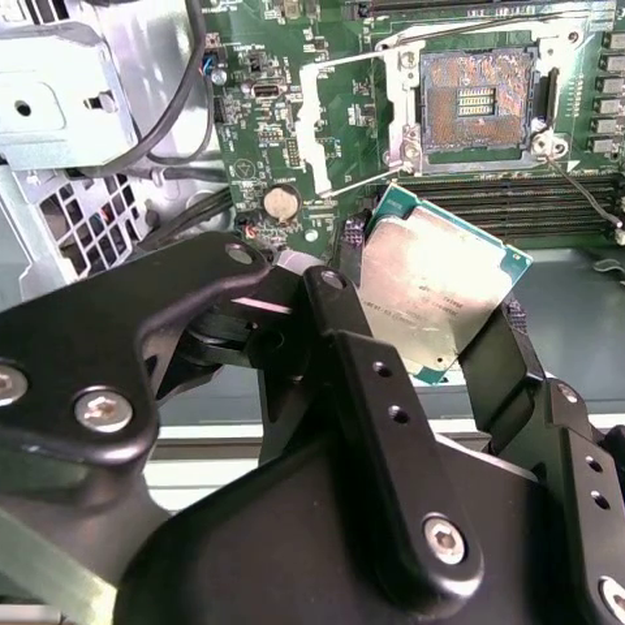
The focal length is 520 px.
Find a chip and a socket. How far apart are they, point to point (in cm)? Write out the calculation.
Chip: pixel (432, 293), depth: about 15.0 cm
Socket: pixel (481, 106), depth: about 27.2 cm
Gap in the image plane: about 10.9 cm
Depth gap = 27.2 - 15.0 = 12.2 cm
Total distance = sqrt(gap in the image plane^2 + depth gap^2) = sqrt(10.9^2 + 12.2^2) = 16.4 cm
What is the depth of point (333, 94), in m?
0.273
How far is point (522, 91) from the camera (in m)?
0.268
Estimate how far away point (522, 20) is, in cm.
24.7
